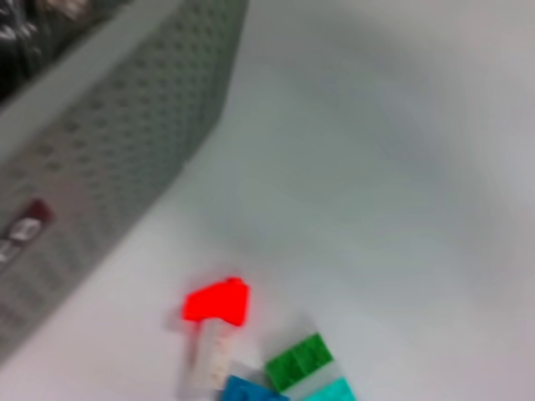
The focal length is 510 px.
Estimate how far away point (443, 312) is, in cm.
28.3
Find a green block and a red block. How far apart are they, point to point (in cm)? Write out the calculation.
Green block: pixel (299, 360), depth: about 25.2 cm
Red block: pixel (217, 302), depth: about 25.3 cm
Offset in the image plane: about 4.9 cm
Depth offset = 25.3 - 25.2 = 0.1 cm
Distance = sqrt(offset in the image plane^2 + depth offset^2) = sqrt(4.9^2 + 0.1^2) = 4.9 cm
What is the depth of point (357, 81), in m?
0.336
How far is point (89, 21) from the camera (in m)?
0.266
